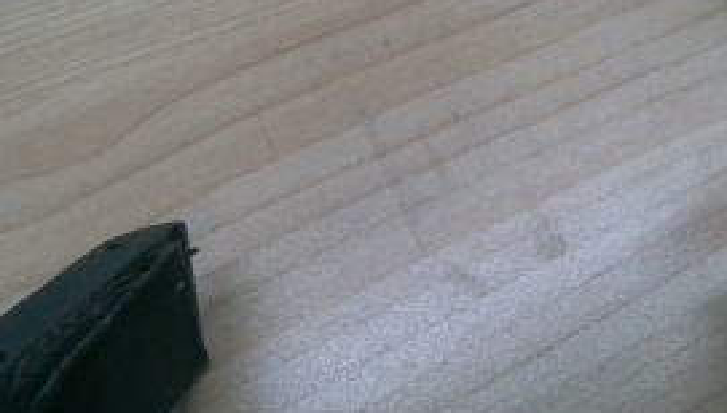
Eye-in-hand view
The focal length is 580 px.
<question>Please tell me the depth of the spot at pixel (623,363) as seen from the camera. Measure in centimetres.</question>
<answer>9.1 centimetres</answer>
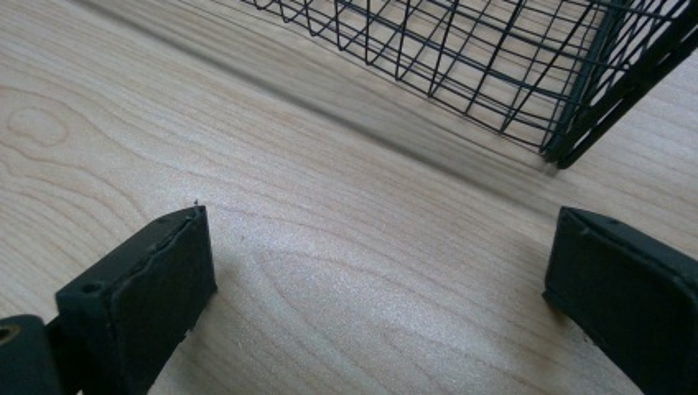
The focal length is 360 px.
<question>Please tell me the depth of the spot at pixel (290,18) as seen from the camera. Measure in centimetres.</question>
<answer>14.4 centimetres</answer>
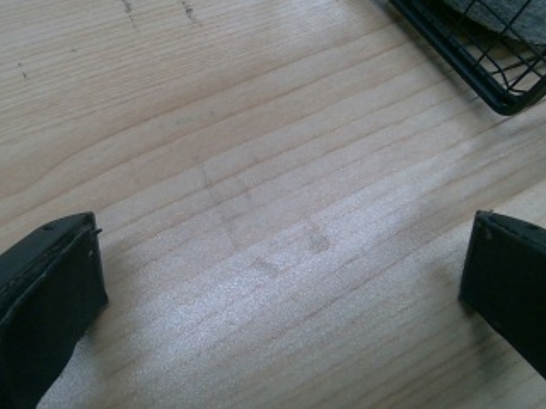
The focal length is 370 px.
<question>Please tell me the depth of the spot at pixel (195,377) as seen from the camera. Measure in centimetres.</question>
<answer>8.7 centimetres</answer>
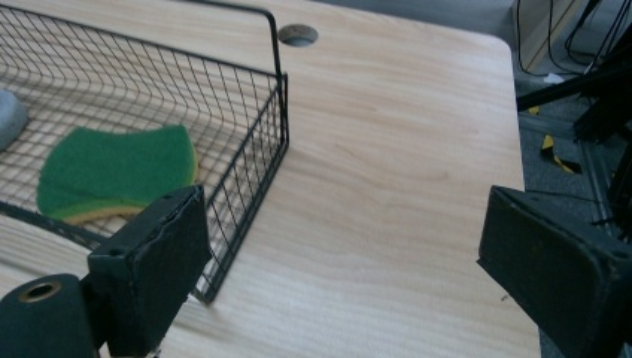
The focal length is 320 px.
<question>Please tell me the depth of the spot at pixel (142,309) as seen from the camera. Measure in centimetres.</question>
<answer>6.1 centimetres</answer>
